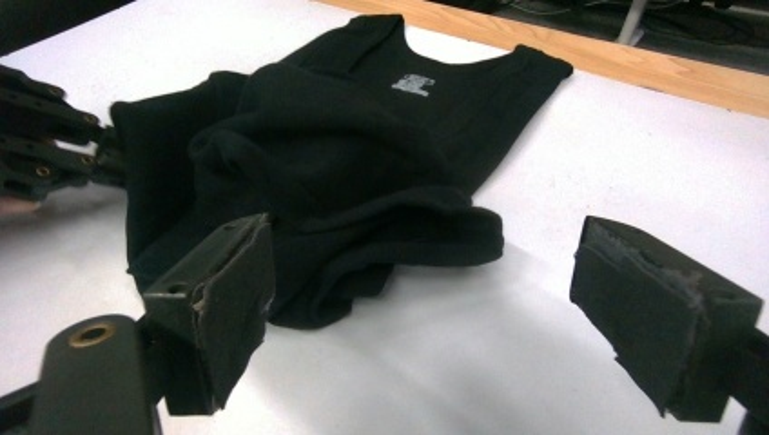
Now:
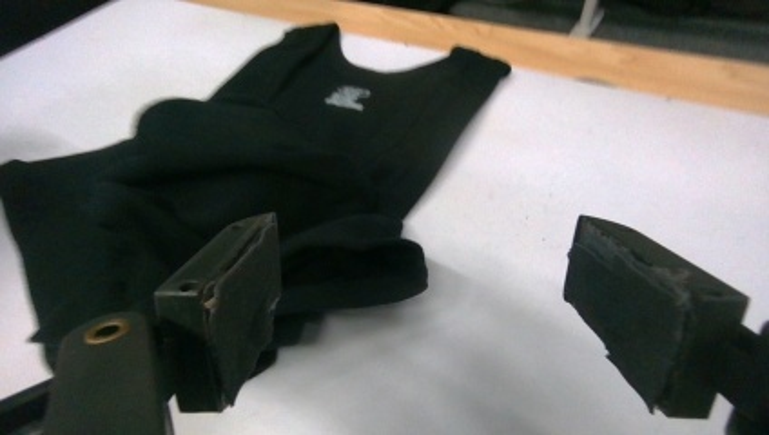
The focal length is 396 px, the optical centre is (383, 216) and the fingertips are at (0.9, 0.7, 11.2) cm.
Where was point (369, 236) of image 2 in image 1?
[451, 203]
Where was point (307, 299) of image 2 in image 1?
[396, 255]
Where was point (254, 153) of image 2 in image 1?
[353, 118]
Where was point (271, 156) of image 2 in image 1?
[367, 122]
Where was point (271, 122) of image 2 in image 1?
[362, 94]
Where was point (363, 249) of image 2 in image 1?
[448, 213]
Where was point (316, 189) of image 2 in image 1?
[401, 158]
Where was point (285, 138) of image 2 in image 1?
[378, 109]
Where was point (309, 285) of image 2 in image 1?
[398, 242]
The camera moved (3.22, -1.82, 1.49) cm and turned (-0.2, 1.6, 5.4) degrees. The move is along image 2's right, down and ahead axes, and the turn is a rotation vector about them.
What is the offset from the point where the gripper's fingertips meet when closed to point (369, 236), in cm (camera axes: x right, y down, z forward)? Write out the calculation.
Match in image 1: (451, 203)
Lens distortion: small
Corrected for the turn = (451, 203) rotated by (0.2, -1.6, -5.4) degrees = (438, 196)
Shift in x = 438 - 369 = 69 px
Pixels from centre = 438 - 383 = 55 px
Depth = (focal length × move right - pixels from centre × move ahead) / shift = (396 × 3.22 - 55 × 1.49) / 69 = (1275.12 - 81.95) / 69 = 1193.17 / 69 = 17.3 cm
Right of the camera = (x - centre x) × depth / focal length = (369 - 383) × 17.3 / 396 = -0.6 cm
Down from the camera = (y - centre y) × depth / focal length = (236 - 216) × 17.3 / 396 = 0.9 cm
Offset = (right, down, depth) - fingertips = (-0.6, 0.9, 17.3) - (0.9, 0.7, 11.2) = (-1.5, 0.2, 6.1) cm
Would closing now pinch that exact spot? no
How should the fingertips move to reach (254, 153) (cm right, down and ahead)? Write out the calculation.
Match in image 1: (353, 118)
Lens distortion: small
Corrected for the turn = (353, 118) rotated by (0.2, -1.6, -5.4) degrees = (333, 120)
Shift in x = 333 - 254 = 79 px
Pixels from centre = 333 - 383 = -50 px
Depth = (focal length × move right - pixels from centre × move ahead) / shift = (396 × 3.22 - (-50) × 1.49) / 79 = (1275.12 - (-74.5)) / 79 = 1349.62 / 79 = 17.1 cm
Right of the camera = (x - centre x) × depth / focal length = (254 - 383) × 17.1 / 396 = -5.6 cm
Down from the camera = (y - centre y) × depth / focal length = (153 - 216) × 17.1 / 396 = -2.7 cm
Offset = (right, down, depth) - fingertips = (-5.6, -2.7, 17.1) - (0.9, 0.7, 11.2) = (-6.5, -3.4, 5.9) cm
Would closing now pinch that exact spot? no
